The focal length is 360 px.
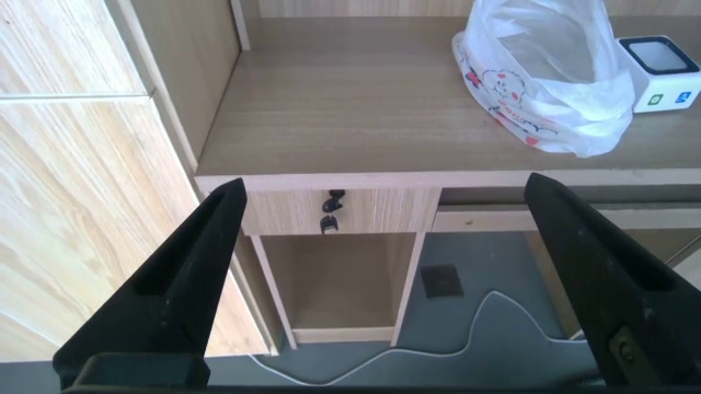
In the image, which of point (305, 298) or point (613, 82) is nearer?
point (613, 82)

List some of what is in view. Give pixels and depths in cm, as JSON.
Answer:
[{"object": "drawer", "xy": [383, 210], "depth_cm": 52.3}]

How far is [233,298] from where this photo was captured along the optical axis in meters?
0.680

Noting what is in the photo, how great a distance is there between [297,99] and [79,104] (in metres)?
0.276

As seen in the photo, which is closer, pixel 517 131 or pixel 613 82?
pixel 613 82

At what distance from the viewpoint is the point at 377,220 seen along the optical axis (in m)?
0.541

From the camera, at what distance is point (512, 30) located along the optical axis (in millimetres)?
567

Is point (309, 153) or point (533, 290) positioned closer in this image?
point (309, 153)

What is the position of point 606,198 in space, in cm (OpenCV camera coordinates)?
(39.5, -1.2, 55.8)

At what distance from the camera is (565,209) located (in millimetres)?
106

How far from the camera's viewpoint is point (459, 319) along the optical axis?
3.472ft

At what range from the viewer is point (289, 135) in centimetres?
49.5

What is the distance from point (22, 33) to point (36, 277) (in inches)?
18.08

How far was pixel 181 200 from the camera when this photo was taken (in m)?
0.473

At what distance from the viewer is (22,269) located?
57.9cm

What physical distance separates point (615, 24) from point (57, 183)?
102.1cm

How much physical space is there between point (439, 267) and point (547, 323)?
336mm

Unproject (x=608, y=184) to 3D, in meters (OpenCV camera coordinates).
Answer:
(0.341, -0.029, 0.477)
